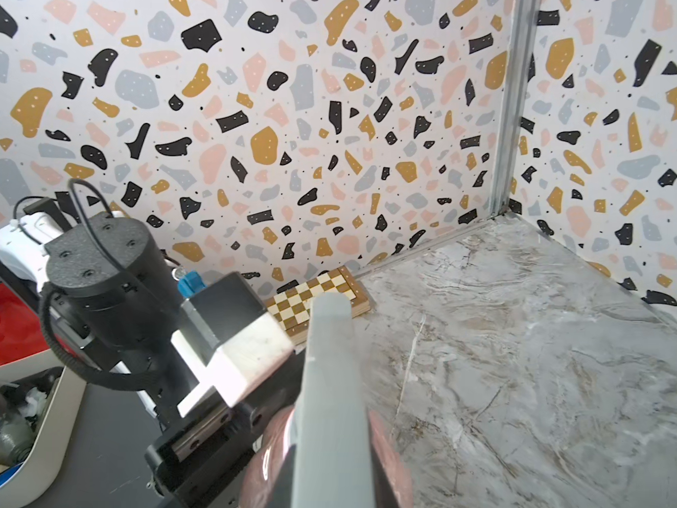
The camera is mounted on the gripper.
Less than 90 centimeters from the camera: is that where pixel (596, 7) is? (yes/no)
Yes.

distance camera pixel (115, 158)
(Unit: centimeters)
The depth is 57.9 centimeters.

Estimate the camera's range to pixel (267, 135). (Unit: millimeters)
About 651 millimeters from the camera.

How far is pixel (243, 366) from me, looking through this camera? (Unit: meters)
Roughly 0.146 meters from the viewpoint.

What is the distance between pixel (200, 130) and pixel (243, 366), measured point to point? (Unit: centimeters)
~56.1 centimeters

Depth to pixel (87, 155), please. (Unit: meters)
Depth: 0.562 meters.

